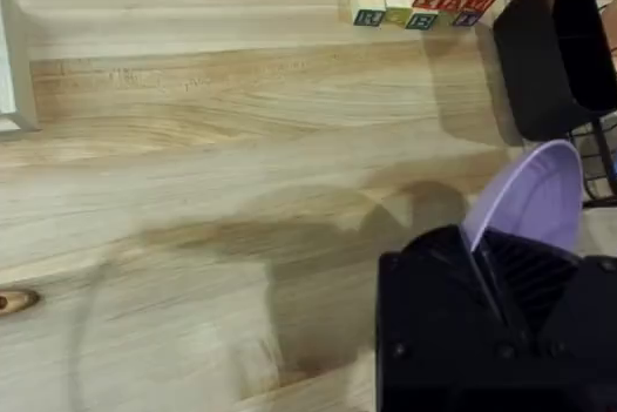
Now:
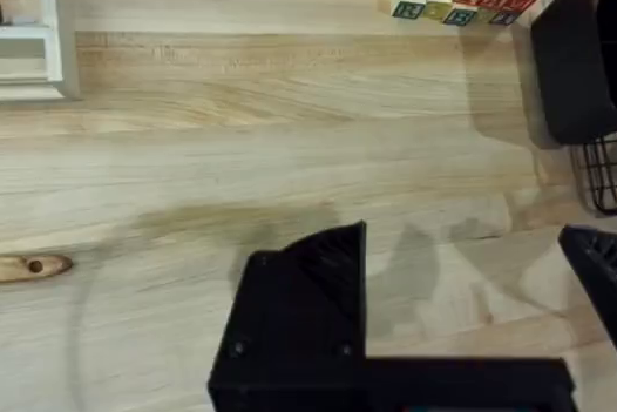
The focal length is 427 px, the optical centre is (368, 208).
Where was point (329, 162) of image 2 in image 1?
[298, 175]
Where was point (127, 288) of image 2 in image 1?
[97, 317]
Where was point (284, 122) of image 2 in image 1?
[250, 138]
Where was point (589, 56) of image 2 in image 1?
[548, 53]
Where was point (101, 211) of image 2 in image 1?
[66, 241]
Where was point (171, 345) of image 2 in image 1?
[147, 372]
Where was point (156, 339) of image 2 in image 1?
[131, 367]
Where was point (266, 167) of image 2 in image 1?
[234, 184]
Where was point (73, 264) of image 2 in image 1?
[39, 297]
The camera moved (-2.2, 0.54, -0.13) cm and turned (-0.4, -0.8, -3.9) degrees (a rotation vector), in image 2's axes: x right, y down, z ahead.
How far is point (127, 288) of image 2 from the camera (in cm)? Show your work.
Same point in image 1: (97, 317)
Lens distortion: small
Without the rotation = (97, 317) rotated by (0.4, 0.8, 3.9) degrees = (99, 295)
Disparity in x = 99 - 127 = -28 px
Pixels from centre = 99 - 368 = -269 px
Depth = (focal length · move right - pixels from centre · move ahead) / disparity = (427 · (-2.2) - (-269) · (-0.13)) / (-28) = (-939.4 - 34.97) / (-28) = -974.37 / (-28) = 34.8 cm
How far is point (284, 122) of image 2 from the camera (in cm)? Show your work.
Same point in image 1: (250, 138)
Lens distortion: small
Without the rotation = (250, 138) rotated by (0.4, 0.8, 3.9) degrees = (261, 128)
Disparity in x = 261 - 284 = -23 px
Pixels from centre = 261 - 368 = -107 px
Depth = (focal length · move right - pixels from centre · move ahead) / disparity = (427 · (-2.2) - (-107) · (-0.13)) / (-23) = (-939.4 - 13.91) / (-23) = -953.31 / (-23) = 41.4 cm
